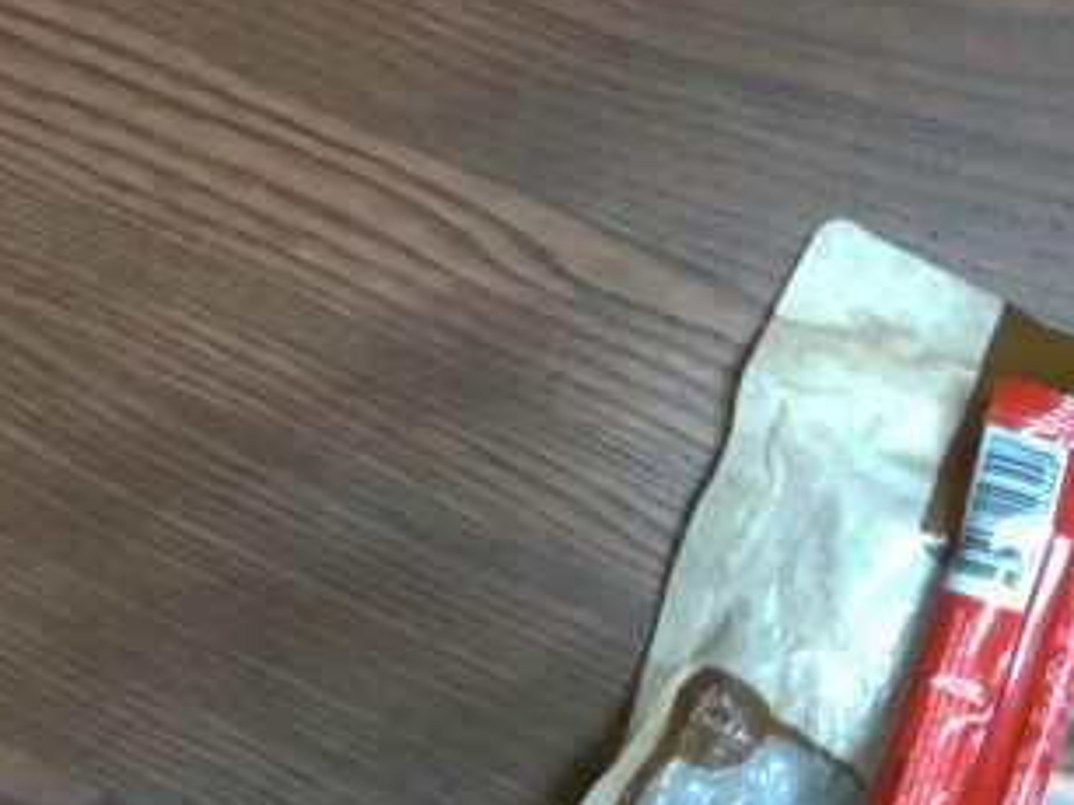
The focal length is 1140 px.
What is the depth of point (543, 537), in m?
0.254
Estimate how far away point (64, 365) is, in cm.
26.1
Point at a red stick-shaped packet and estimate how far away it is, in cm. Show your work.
Position in the image: (1072, 460)
Edge pixels: (891, 752), (1041, 801)
Size in pixels = √((1041 - 891)² + (801 - 752)²) = 158 px
Actual size ≈ 2.7 cm
Depth = focal length × actual size / size in pixels = 1140 × 2.7 / 158 = 19.5 cm
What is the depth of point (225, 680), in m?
0.258
